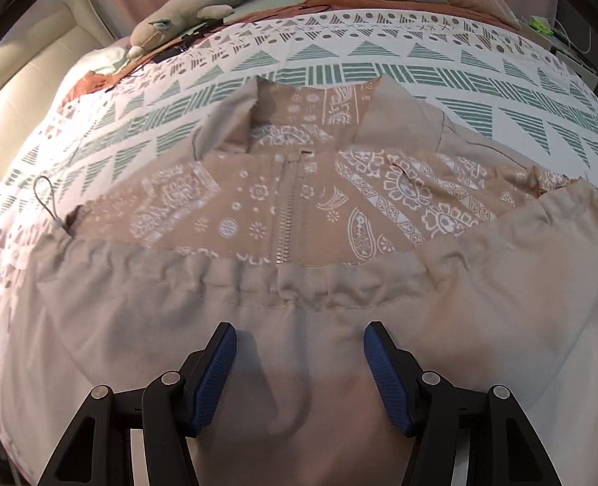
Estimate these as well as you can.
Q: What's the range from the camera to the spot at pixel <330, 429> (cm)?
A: About 9.1 cm from the camera.
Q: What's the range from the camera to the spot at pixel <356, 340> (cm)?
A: About 10.9 cm from the camera.
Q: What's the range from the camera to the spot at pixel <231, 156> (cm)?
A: About 18.3 cm from the camera.
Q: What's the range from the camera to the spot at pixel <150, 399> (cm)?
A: About 5.9 cm from the camera.
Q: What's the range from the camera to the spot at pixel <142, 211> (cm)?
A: About 17.9 cm from the camera.
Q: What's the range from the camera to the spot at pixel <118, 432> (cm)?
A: About 4.7 cm from the camera.
